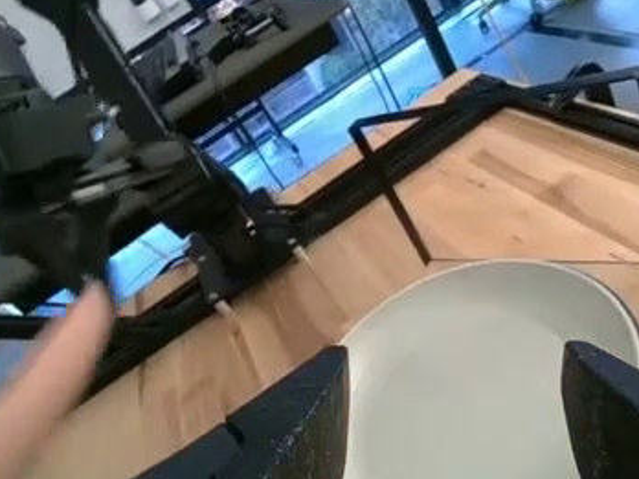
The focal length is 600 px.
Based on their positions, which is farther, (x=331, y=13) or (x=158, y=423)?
(x=331, y=13)

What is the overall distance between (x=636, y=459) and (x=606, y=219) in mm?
453

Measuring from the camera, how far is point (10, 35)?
1.391 ft

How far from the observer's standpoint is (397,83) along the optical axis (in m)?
3.35

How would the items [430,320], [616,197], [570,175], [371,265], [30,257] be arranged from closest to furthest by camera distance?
[430,320], [30,257], [616,197], [570,175], [371,265]

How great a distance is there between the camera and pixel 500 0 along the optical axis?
345.6cm

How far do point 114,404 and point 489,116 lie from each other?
1.781 ft

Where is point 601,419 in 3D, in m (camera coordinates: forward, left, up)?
(0.082, -0.041, -0.026)

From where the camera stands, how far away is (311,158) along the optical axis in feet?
10.69

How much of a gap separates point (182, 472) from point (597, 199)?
51.3 centimetres

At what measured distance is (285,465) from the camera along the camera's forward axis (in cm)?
6.6

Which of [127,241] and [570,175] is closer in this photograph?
[570,175]

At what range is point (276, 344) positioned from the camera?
1.948 feet

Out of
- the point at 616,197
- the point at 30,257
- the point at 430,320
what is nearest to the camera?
the point at 430,320

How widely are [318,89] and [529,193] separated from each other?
3061mm

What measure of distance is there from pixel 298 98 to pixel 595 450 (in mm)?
3515

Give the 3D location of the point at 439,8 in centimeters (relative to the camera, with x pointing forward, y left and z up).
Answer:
(344.0, -70.4, 133.8)

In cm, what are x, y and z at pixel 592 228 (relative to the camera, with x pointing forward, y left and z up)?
(47.6, -22.9, 1.0)

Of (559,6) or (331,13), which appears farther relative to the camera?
(559,6)

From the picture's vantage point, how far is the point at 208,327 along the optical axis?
0.69m

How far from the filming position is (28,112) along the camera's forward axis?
37.6cm

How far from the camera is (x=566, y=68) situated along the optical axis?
2691 millimetres

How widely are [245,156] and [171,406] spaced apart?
9.740 feet
